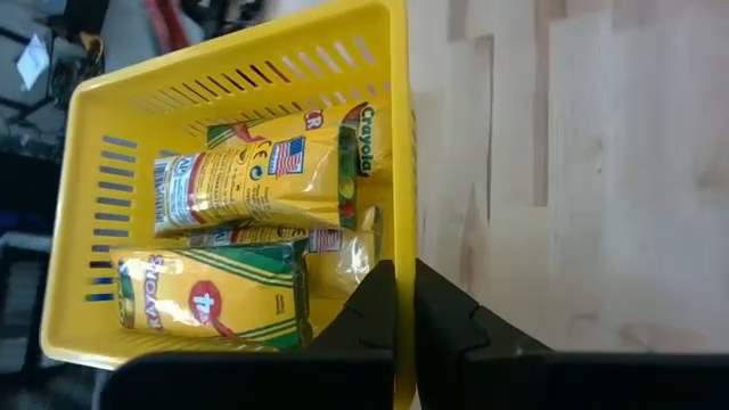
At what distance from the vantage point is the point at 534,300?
0.908 feet

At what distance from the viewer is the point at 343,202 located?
147 millimetres

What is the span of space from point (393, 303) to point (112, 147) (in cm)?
17.2

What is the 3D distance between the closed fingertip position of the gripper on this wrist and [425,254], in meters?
0.219

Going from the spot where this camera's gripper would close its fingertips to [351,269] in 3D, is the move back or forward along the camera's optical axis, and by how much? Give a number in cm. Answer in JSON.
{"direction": "forward", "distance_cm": 4.1}

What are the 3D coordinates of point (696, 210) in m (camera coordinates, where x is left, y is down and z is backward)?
(-0.215, 0.001, -0.239)

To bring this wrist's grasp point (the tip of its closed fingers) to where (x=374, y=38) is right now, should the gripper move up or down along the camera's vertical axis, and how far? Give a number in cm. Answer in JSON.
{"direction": "up", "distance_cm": 7.9}

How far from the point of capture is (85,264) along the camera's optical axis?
172 millimetres

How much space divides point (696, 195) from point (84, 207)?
357 mm

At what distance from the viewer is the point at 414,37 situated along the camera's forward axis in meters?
0.364

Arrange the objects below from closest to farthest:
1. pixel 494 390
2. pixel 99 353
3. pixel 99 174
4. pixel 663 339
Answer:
1. pixel 494 390
2. pixel 99 353
3. pixel 99 174
4. pixel 663 339

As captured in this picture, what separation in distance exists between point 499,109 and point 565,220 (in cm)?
10.6

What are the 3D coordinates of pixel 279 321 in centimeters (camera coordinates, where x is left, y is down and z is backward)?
(3.3, 4.3, -13.9)

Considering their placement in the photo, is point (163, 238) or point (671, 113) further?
point (671, 113)

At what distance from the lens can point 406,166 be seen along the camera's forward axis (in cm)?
10.2

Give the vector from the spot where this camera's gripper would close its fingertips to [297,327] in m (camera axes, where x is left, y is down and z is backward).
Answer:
(0.037, 0.026, -0.030)

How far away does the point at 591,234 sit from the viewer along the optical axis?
0.871ft

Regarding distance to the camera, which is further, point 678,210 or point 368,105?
point 678,210

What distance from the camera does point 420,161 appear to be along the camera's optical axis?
34.0cm

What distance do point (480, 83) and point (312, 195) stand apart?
0.787 ft

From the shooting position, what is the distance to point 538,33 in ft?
1.006

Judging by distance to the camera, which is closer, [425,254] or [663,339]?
[663,339]

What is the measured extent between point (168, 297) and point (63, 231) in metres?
0.064

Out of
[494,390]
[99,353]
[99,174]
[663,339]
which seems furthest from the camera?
[663,339]

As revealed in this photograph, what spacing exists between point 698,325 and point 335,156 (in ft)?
0.836

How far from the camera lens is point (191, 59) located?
5.81 inches

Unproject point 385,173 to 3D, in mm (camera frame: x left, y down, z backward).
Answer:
(-7, -14, -149)
